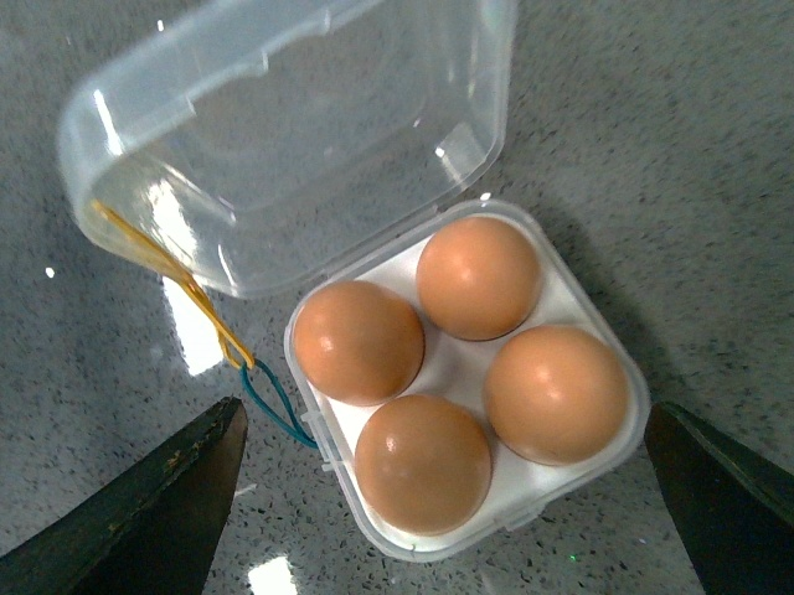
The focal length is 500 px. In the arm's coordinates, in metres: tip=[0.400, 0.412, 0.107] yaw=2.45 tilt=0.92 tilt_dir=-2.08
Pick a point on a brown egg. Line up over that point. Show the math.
Brown egg: at (424, 462)
Where the gripper would land: (457, 436)
Gap right in the image ≈ -0.008 m
Gap up in the image ≈ -0.007 m
Image right, in the arm's axes = (cos(yaw), sin(yaw)) = (cos(2.45), sin(2.45)) = (-0.770, 0.638)
Image up, in the arm's axes = (-sin(yaw), cos(yaw)) = (-0.638, -0.770)
Move = gap right × image right + gap up × image up = -0.008 × (-0.770, 0.638) + (-0.007) × (-0.638, -0.770) = (0.011, 0.000) m
Goal = tip + move = (0.400, 0.412) + (0.011, 0.000) = (0.411, 0.412) m
Length of the move = √(0.011² + 0.000²) = 0.011 m
Lined up to begin with (within 0.02 m)? 0.011 < 0.02, so yes
